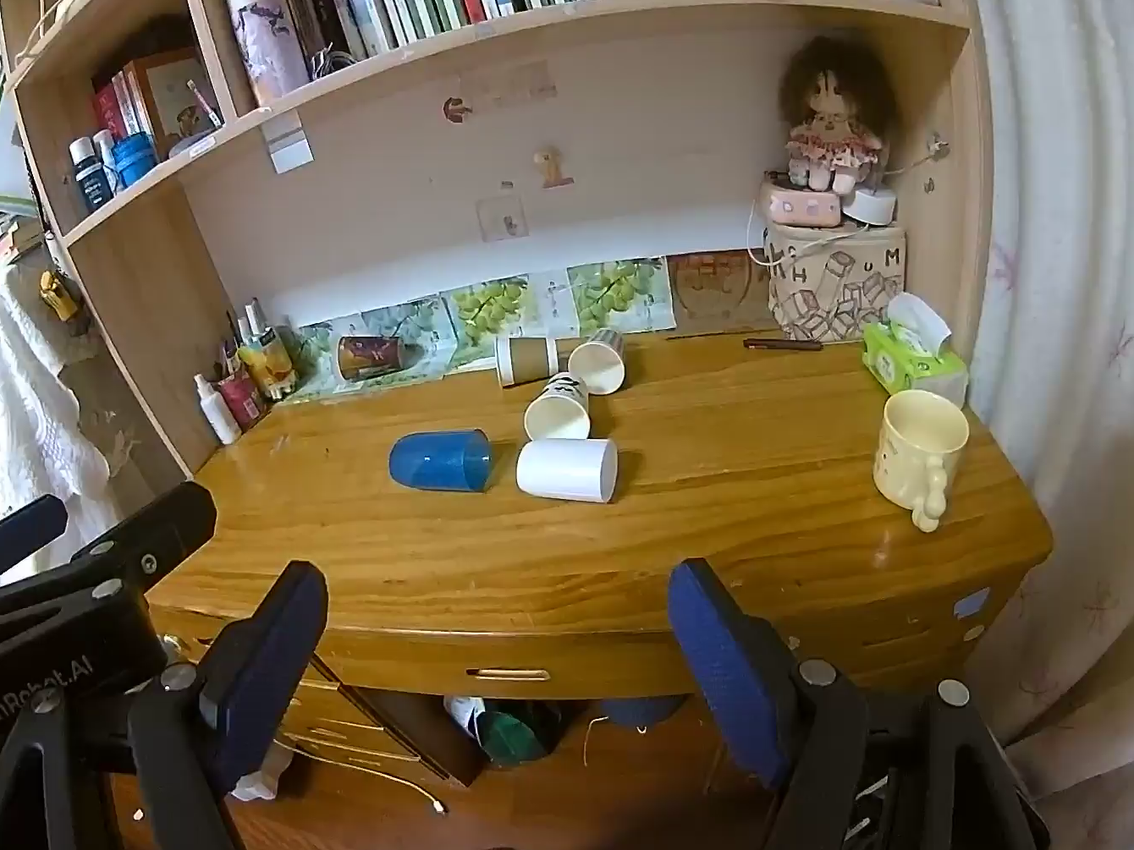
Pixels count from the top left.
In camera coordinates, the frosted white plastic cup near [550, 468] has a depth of 50 cm.
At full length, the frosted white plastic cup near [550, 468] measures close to 10 cm.
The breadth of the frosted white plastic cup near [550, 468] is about 6 cm.
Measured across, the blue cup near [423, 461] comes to 6 cm.
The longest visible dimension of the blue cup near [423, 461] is 11 cm.
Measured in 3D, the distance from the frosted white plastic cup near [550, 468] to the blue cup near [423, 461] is 14 cm.
